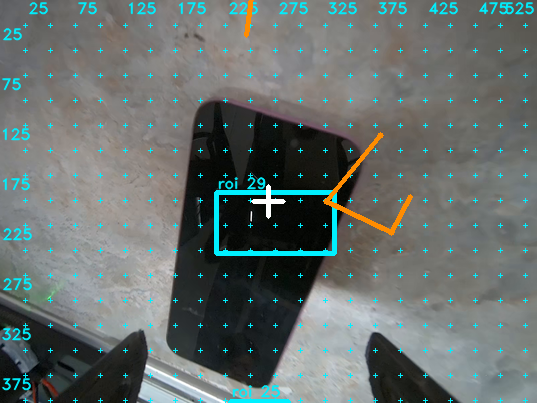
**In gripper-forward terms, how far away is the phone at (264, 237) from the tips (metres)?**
0.035m.

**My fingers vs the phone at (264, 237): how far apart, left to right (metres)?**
Right 0.008m.

